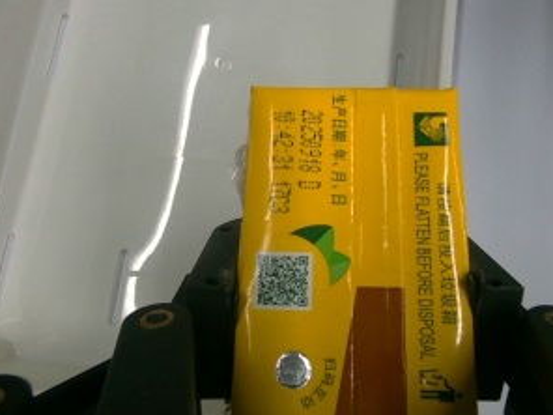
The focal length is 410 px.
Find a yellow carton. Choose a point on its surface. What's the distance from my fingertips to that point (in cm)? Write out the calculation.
Where the fingertips would meet: at (333, 251), depth ≈ 11.4 cm
Yellow carton: at (355, 371), depth ≈ 7.1 cm
Forward = object depth − fingertip depth = 7.1 − 11.4 = -4.3 cm
Right of the fingertips ≈ 0.0 cm
Down from the fingertips ≈ 1.8 cm
Distance = √(forward² + right² + down²) = √((-4.3)² + 0.0² + 1.8²) = 4.7 cm
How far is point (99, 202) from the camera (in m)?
0.194
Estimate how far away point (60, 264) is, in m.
0.190
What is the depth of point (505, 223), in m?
0.196
